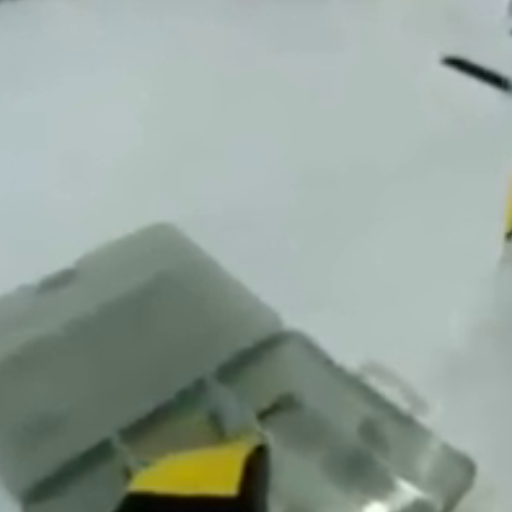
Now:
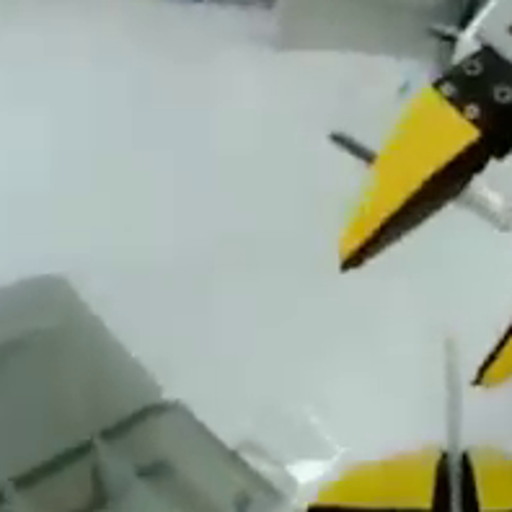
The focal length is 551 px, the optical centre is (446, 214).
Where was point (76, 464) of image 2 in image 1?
[190, 408]
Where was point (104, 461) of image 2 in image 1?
[220, 402]
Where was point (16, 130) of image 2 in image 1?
[117, 103]
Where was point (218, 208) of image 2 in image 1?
[333, 141]
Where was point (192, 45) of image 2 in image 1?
out of view
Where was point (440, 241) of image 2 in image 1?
out of view
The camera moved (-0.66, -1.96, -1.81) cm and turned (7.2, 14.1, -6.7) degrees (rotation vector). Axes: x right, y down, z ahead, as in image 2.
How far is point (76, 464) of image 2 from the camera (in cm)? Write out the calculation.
Same point in image 1: (190, 408)
Lens distortion: too large to triangulate
Depth ≈ 18.7 cm
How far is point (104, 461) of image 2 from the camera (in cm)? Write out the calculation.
Same point in image 1: (220, 402)
Lens distortion: too large to triangulate
Depth ≈ 19.5 cm
